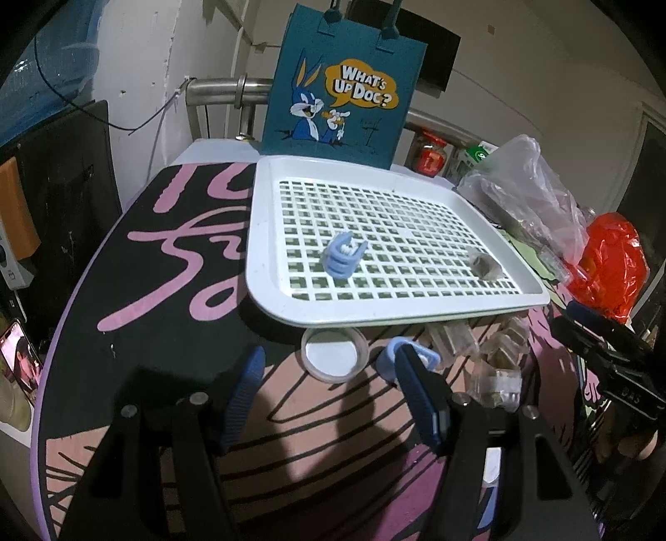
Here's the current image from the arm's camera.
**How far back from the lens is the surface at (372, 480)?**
0.102 metres.

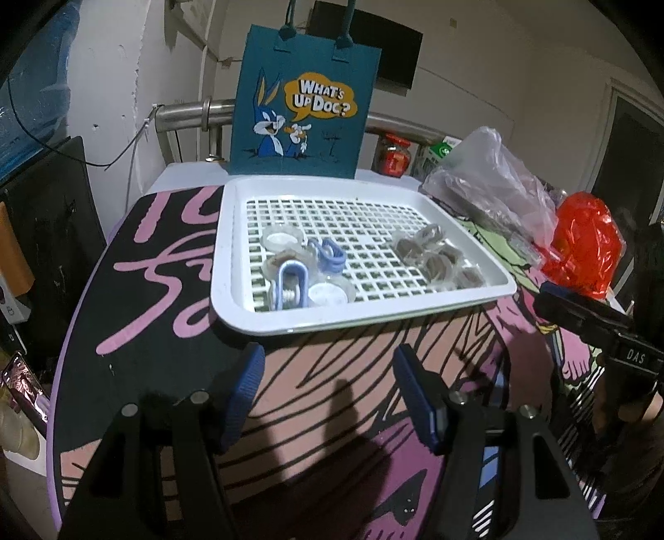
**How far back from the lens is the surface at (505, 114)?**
1.623 metres.

